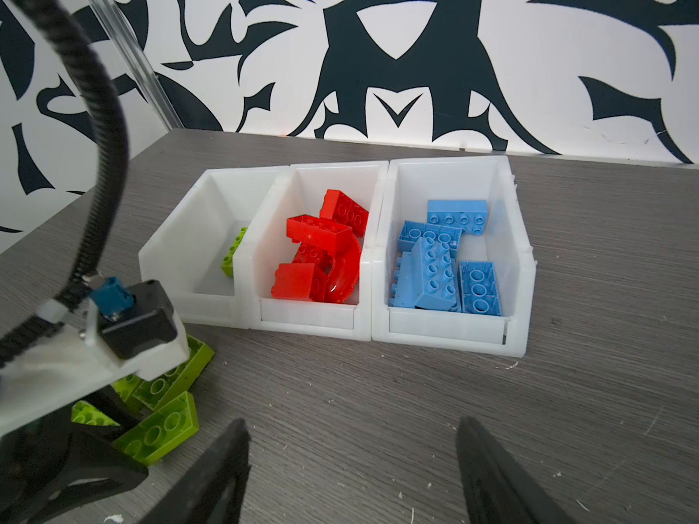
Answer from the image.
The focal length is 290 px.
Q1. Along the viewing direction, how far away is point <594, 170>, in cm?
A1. Around 38.1 centimetres

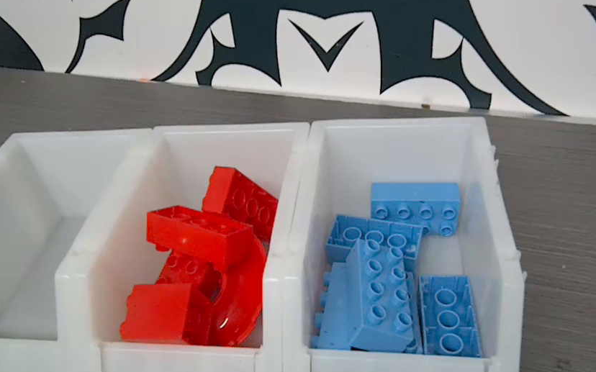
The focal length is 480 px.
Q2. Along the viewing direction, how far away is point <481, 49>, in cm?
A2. Around 50.1 centimetres

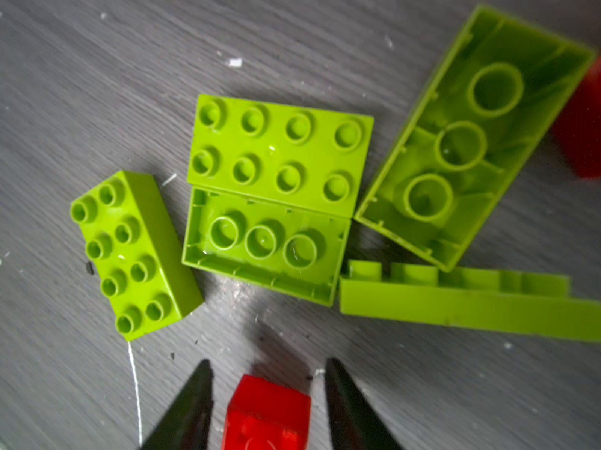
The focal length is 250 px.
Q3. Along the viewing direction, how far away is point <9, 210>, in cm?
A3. Around 12.7 centimetres

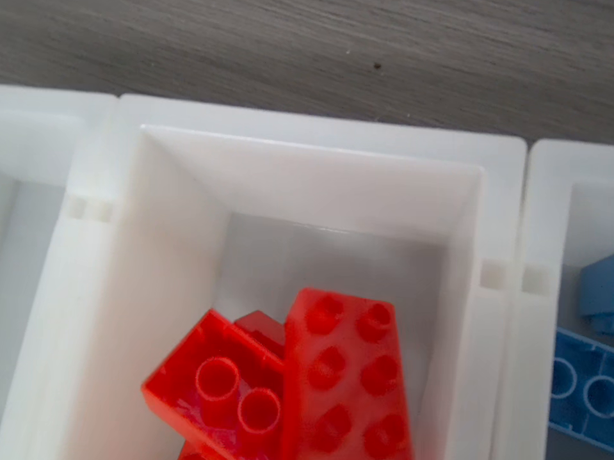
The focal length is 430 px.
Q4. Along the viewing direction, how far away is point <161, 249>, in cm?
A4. Around 14.9 centimetres

